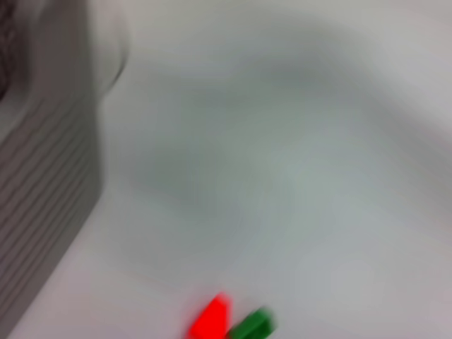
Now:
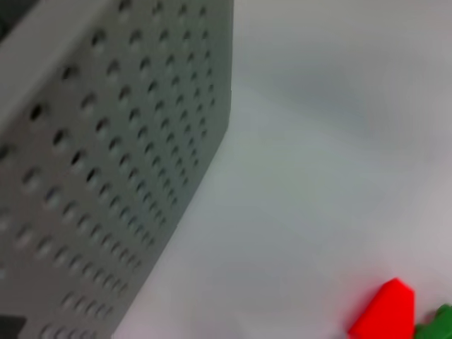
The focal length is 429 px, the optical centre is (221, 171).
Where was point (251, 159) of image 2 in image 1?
[122, 210]
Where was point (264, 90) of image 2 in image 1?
[135, 160]
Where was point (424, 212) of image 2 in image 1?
[243, 247]
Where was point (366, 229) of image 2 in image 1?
[203, 260]
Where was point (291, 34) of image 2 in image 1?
[157, 121]
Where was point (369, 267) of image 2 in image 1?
[203, 286]
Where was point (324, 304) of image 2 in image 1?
[170, 315]
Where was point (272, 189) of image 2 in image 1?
[137, 233]
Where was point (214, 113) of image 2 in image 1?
[91, 175]
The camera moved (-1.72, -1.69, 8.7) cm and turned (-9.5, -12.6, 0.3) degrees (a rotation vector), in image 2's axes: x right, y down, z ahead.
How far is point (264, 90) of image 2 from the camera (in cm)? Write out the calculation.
In image 1: (135, 160)
Lens distortion: small
With the camera's turn undone = (135, 160) rotated by (9.5, 12.6, -0.3) degrees = (230, 89)
Shift in x = 230 - 264 = -34 px
Pixels from centre = 230 - 221 = 9 px
Depth = (focal length · move right - pixels from centre · move ahead) / shift = (429 · (-1.72) - 9 · 8.7) / (-34) = (-737.88 - 78.3) / (-34) = -816.18 / (-34) = 24.0 cm
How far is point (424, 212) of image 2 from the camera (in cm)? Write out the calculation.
In image 1: (243, 247)
Lens distortion: small
With the camera's turn undone = (243, 247) rotated by (9.5, 12.6, -0.3) degrees = (340, 176)
Shift in x = 340 - 424 = -84 px
Pixels from centre = 340 - 221 = 119 px
Depth = (focal length · move right - pixels from centre · move ahead) / shift = (429 · (-1.72) - 119 · 8.7) / (-84) = (-737.88 - 1035.3) / (-84) = -1773.18 / (-84) = 21.1 cm
